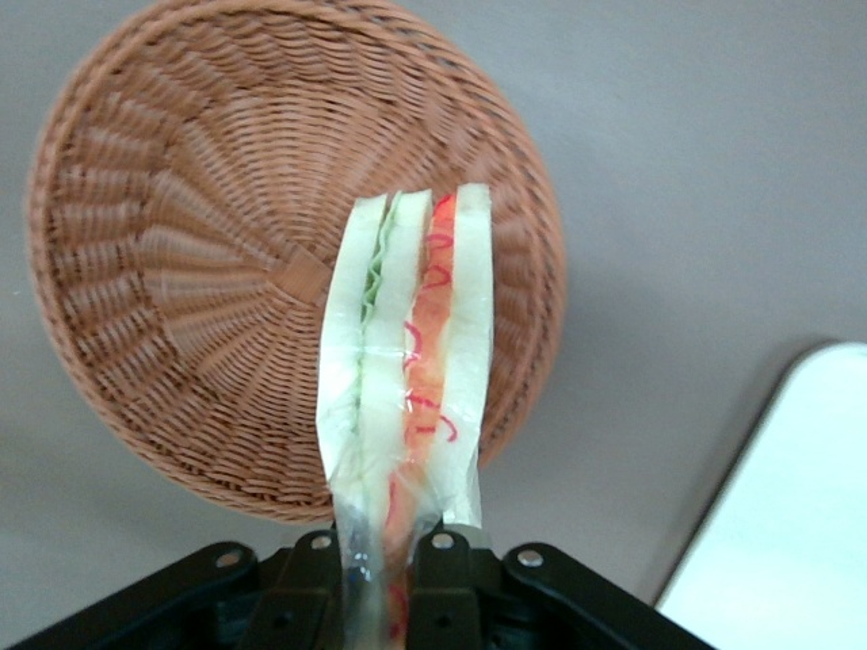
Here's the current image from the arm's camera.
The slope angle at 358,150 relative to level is 5 deg.
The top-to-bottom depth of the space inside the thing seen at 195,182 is 5 cm.
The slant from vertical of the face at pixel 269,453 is 34 deg.
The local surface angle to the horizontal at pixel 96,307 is 61 deg.
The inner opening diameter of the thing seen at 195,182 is 27 cm.
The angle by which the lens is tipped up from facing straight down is 17 deg.
